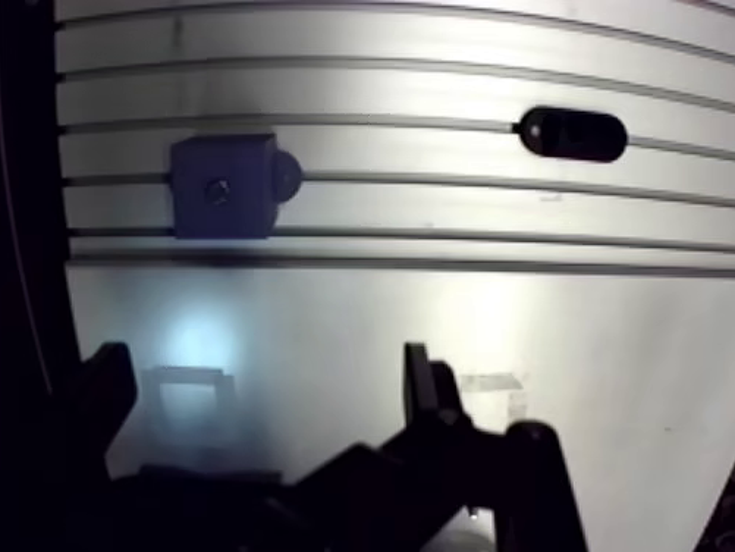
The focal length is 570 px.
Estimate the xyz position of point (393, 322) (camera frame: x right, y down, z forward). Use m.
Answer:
(0.024, 0.043, 0.518)

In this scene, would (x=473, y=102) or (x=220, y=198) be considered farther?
(x=473, y=102)

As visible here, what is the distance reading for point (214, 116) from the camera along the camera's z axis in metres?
0.465

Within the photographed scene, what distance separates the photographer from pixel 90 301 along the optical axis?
49.9cm

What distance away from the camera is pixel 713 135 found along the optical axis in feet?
1.560

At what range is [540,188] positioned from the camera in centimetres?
49.5

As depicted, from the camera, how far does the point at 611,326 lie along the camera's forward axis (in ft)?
1.727

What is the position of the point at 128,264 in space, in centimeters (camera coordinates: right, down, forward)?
(-22.3, -1.1, 49.2)

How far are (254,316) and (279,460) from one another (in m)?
0.167

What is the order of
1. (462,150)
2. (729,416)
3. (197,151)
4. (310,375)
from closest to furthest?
1. (197,151)
2. (462,150)
3. (310,375)
4. (729,416)

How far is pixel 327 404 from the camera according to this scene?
54.7cm

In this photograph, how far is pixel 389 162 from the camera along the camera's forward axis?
18.93 inches

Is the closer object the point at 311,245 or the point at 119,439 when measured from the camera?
the point at 311,245

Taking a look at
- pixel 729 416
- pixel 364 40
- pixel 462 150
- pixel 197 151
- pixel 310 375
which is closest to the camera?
pixel 197 151

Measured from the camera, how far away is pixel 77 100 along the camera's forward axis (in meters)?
0.447

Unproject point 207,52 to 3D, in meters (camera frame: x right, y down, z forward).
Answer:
(-0.136, -0.192, 0.441)

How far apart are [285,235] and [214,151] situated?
0.394ft

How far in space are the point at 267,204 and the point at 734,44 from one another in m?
0.481

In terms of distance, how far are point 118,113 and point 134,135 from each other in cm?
2.6

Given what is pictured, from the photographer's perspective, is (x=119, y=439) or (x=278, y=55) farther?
(x=119, y=439)

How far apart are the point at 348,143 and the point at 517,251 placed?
184 millimetres

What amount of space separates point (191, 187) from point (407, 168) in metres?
0.184

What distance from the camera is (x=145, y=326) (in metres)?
0.512
